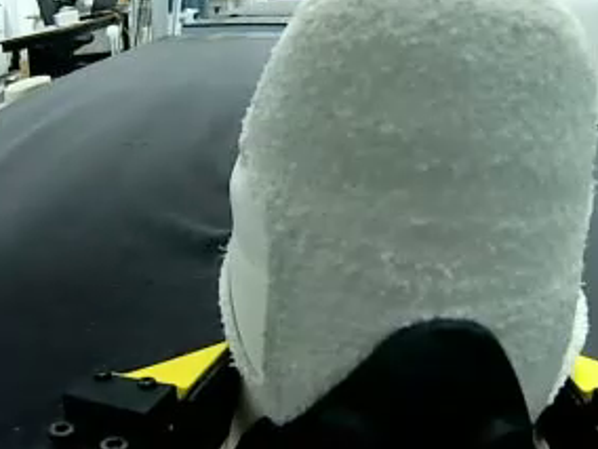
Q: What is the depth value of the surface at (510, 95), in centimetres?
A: 5.5 cm
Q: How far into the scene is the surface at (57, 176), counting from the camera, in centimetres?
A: 26.9 cm
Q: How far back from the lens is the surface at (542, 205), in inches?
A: 2.4 in
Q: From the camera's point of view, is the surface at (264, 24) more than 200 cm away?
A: no
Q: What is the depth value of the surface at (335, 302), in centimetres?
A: 6.9 cm
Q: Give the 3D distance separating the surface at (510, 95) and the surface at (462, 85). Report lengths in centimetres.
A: 0.7 cm
